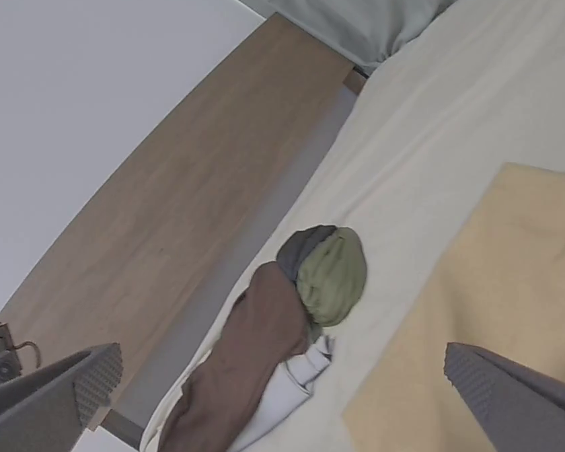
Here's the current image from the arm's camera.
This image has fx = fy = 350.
Looking through the camera, point 49,131 is about 36.8 inches away.
From the viewpoint, point 103,177 is farther than point 262,428 by approximately 22.7 inches.
Point 81,62 lies at a distance from point 105,323 of about 33.5 inches.
Relative to the camera, point 264,313 sits at a depth of 20.0 inches.
